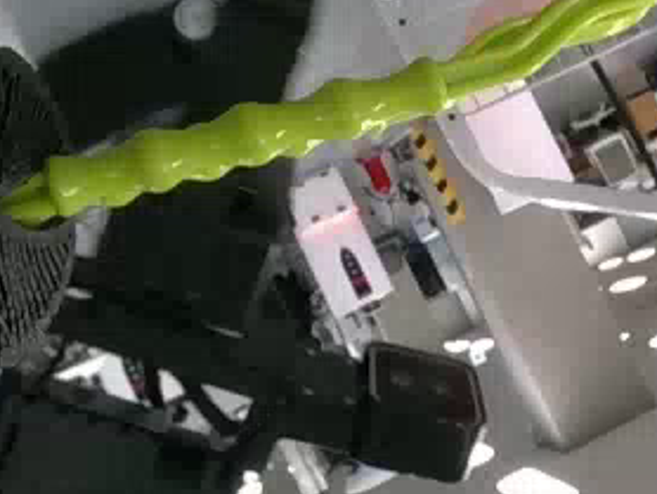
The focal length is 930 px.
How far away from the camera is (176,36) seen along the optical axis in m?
2.637

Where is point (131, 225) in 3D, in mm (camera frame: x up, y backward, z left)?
(7, -293, 61)

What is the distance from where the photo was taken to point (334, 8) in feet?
10.546

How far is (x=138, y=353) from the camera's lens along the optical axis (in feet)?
1.048

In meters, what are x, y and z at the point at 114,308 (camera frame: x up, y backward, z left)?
(-0.020, -0.315, 0.070)

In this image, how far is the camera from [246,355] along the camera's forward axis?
0.334m

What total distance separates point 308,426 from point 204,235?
9.0 centimetres

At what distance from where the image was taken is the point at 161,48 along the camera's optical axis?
2632mm

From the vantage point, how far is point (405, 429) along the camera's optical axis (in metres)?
0.335

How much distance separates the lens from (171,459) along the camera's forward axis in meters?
0.356

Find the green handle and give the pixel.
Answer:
[237, 143]

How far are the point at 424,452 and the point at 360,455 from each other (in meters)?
0.023

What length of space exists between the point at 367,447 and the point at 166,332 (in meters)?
0.083

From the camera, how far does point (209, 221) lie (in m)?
0.291
